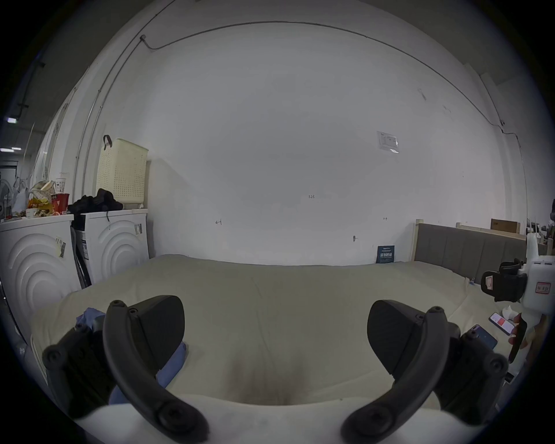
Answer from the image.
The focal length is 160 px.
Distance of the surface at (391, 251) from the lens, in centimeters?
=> ~111.1 centimeters
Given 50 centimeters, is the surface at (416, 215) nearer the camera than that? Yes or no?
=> no
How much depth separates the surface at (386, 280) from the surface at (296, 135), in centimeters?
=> ~31.1 centimeters
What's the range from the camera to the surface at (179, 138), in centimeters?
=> ~106.9 centimeters
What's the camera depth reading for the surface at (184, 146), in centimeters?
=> ~107.5 centimeters
